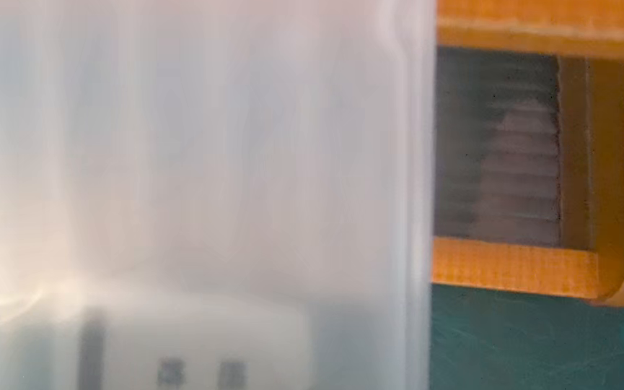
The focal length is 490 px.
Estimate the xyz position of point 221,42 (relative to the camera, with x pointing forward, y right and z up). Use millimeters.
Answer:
(72, -14, 21)

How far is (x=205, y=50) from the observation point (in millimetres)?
71

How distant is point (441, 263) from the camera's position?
0.25 meters

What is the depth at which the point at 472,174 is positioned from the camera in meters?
0.28

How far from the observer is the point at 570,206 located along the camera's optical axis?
278 millimetres

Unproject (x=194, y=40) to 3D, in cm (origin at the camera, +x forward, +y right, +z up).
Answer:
(7.0, -1.7, 2.1)

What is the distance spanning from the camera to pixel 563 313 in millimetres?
283

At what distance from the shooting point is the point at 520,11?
0.12 meters

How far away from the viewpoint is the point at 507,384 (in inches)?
10.58

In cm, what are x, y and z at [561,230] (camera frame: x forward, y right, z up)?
(27.8, 11.5, -1.7)

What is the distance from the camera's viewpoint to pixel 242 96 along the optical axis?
0.07 meters

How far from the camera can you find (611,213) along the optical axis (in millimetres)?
263
